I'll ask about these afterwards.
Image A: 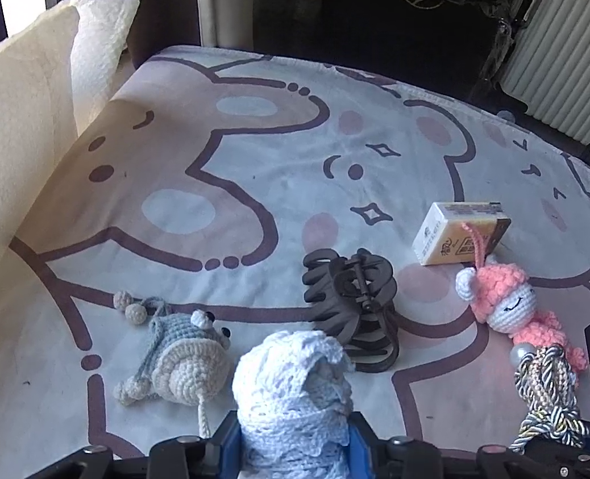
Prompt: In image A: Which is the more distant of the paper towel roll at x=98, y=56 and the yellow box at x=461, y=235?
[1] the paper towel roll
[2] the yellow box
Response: 1

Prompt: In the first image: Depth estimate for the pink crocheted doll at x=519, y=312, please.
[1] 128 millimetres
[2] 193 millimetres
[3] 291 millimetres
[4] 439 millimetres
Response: 3

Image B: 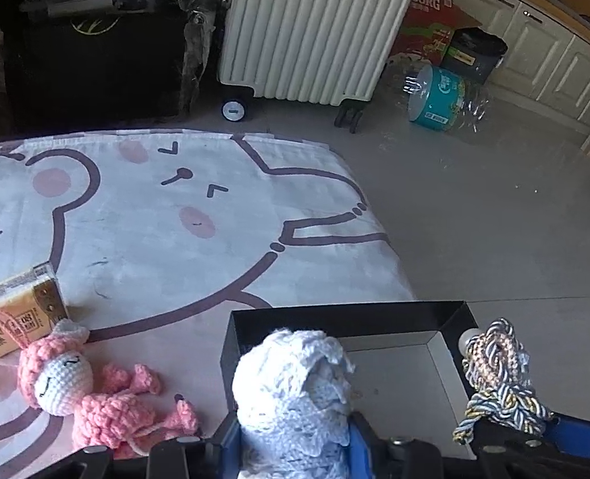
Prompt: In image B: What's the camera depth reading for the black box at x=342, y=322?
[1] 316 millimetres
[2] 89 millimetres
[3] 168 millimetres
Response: 1

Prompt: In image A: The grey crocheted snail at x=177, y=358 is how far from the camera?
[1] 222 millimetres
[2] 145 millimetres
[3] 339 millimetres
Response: 1

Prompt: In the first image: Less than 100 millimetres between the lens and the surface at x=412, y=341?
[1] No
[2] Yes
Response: 1

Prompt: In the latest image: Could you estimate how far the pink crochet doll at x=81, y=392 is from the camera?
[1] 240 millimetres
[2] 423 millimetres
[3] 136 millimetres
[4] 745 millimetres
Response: 1

